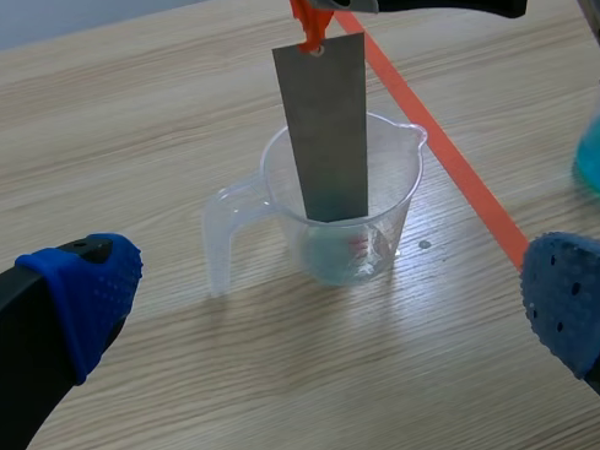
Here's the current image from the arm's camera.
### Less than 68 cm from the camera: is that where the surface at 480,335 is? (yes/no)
Yes.

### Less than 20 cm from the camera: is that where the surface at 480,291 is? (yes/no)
No.

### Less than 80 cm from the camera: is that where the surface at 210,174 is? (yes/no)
Yes.

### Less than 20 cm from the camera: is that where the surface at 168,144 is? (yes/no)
No.

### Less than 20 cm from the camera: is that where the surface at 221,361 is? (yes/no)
No.

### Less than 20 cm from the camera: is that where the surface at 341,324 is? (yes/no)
No.

